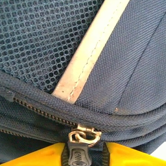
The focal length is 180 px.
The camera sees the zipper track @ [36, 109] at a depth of 0.079 metres.
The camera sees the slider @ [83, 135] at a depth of 0.085 metres.
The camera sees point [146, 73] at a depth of 0.094 metres.
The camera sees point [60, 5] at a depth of 0.080 metres.
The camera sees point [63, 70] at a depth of 0.082 metres.
